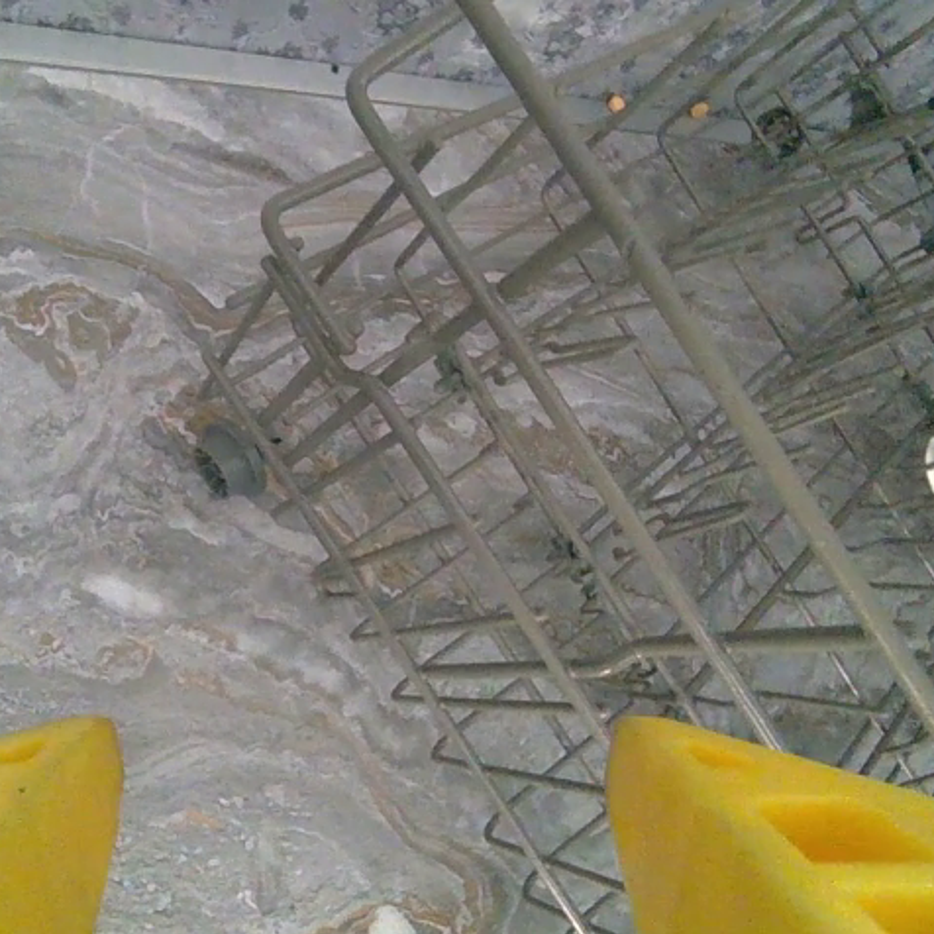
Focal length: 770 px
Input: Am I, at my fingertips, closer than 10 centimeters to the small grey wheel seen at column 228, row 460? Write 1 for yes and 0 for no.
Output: 0
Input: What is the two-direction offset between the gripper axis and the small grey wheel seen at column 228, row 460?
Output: left 5.3 centimeters, down 5.7 centimeters
